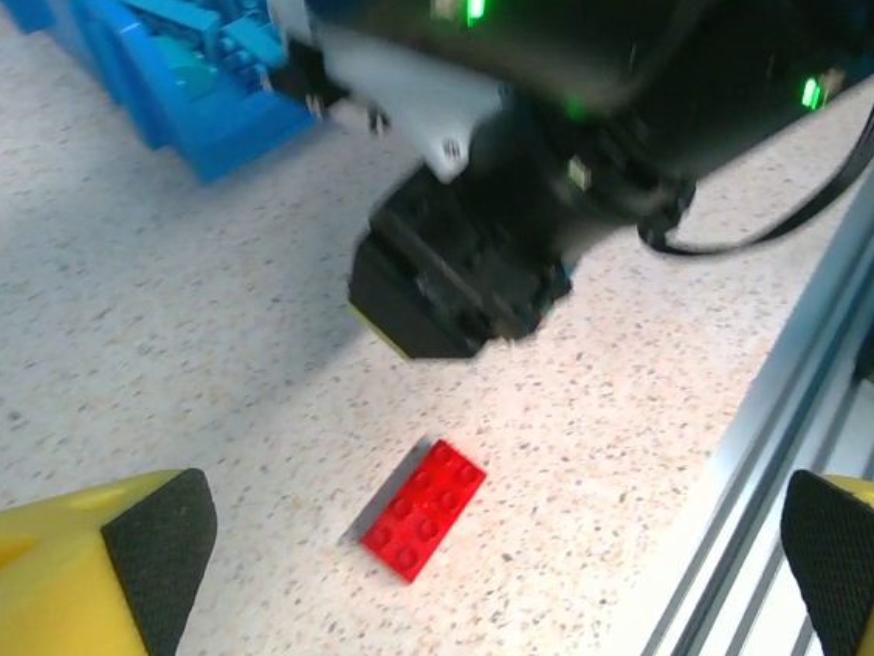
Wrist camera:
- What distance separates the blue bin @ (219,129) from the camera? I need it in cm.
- 33.7 cm
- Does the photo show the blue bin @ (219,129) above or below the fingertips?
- Above
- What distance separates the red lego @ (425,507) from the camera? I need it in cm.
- 29.3 cm
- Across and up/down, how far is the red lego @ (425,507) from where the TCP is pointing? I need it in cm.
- Left: 3.5 cm, down: 15.8 cm
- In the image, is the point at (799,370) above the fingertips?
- Yes
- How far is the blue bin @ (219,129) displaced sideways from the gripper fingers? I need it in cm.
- Left: 15.8 cm
